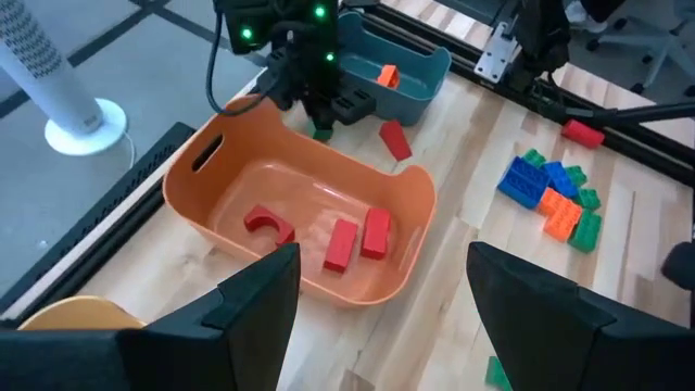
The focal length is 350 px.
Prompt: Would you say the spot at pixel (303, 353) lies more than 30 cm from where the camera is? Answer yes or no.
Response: Yes.

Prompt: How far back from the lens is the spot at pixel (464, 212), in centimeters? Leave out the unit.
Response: 53.4

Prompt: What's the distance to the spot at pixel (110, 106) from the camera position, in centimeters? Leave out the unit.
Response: 150.9

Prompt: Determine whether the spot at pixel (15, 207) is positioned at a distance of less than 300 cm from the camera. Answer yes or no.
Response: Yes.

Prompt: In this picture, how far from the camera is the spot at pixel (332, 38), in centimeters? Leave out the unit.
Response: 41.8

